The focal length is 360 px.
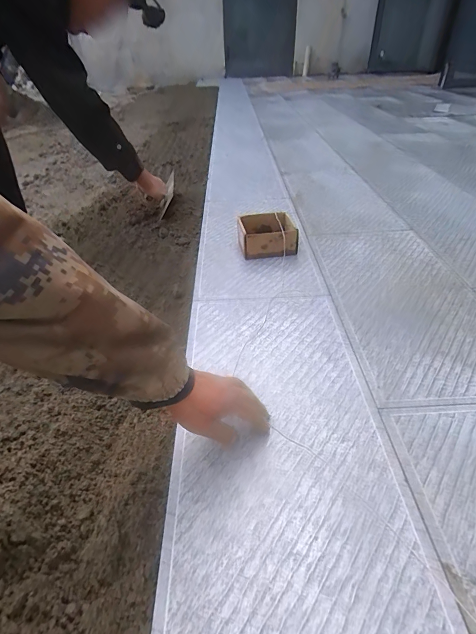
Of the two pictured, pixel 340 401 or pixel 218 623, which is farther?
pixel 340 401

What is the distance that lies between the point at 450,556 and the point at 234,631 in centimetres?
23.9

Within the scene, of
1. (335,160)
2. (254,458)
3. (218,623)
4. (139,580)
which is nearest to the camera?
(218,623)

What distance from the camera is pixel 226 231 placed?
1.05 metres

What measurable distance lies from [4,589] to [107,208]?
1140mm

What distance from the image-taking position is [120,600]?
14.80 inches

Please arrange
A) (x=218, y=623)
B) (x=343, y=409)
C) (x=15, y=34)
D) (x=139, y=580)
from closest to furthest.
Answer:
(x=218, y=623), (x=139, y=580), (x=343, y=409), (x=15, y=34)

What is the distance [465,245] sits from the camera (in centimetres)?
94.5

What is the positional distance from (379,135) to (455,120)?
0.41 meters

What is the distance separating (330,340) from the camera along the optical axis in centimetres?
66.2

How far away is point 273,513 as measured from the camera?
0.43 meters

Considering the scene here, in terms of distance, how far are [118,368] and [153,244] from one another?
29.75 inches

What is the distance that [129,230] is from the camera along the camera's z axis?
3.660 ft

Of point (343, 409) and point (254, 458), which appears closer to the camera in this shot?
point (254, 458)

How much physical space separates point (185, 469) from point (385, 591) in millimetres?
257

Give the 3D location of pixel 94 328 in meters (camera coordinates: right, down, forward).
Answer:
(-0.123, 0.010, 0.307)

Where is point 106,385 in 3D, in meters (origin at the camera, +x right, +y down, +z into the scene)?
(-0.130, 0.068, 0.356)

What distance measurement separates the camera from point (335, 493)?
0.44 m

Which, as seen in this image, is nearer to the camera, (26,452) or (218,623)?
(218,623)

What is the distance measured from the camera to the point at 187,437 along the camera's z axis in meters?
0.51

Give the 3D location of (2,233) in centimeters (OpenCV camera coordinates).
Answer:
(-16.4, -5.8, 25.0)

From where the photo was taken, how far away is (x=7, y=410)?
1.847 feet

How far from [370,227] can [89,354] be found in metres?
0.93
